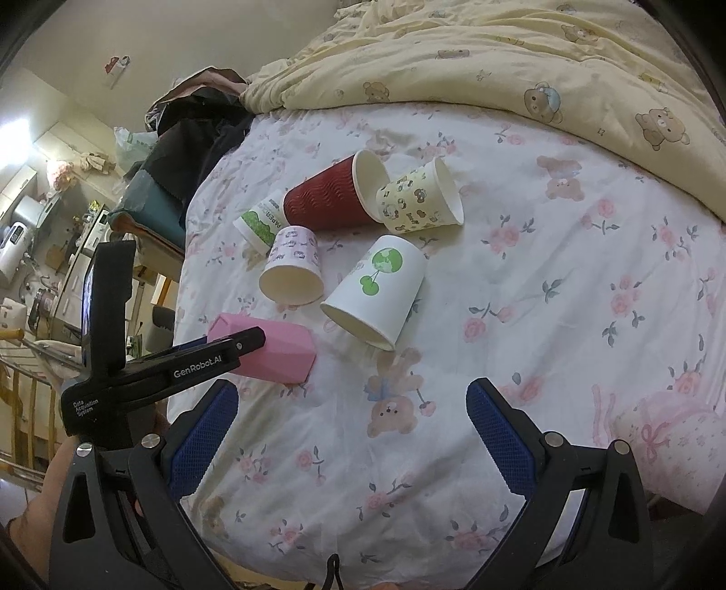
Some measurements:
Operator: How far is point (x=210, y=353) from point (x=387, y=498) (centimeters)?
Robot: 16.3
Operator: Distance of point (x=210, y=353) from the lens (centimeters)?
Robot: 15.3
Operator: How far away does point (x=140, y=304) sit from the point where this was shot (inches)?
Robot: 83.7
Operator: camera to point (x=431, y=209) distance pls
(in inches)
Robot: 9.2
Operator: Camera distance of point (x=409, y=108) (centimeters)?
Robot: 36.0
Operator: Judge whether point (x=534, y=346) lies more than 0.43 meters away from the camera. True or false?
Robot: False
